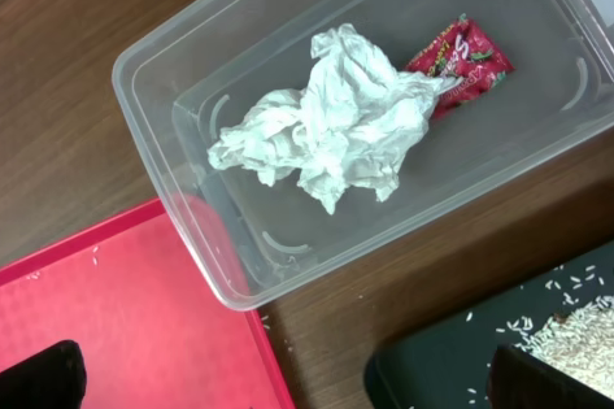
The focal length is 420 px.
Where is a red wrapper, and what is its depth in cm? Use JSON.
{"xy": [461, 55], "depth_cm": 30.8}
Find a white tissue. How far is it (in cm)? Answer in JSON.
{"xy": [336, 130], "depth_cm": 30.5}
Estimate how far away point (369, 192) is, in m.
0.335
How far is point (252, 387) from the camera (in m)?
0.352
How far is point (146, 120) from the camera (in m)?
0.278
